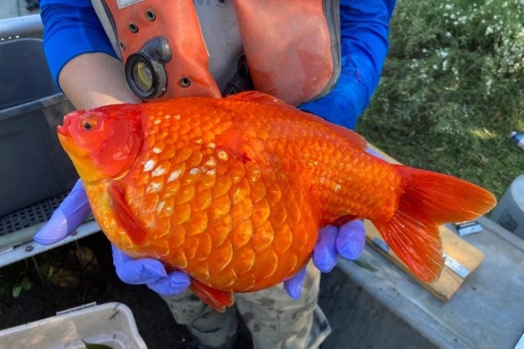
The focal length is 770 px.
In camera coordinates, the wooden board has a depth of 98 cm.
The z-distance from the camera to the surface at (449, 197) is 69 cm.
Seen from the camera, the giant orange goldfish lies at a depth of 63 cm.
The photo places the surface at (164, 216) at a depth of 62 cm.
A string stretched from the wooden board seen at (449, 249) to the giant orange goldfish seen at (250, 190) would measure 44 cm.
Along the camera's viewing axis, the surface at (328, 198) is 68 cm out.
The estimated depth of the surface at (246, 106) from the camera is 66 cm.
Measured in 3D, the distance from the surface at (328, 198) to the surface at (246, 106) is 11 cm.
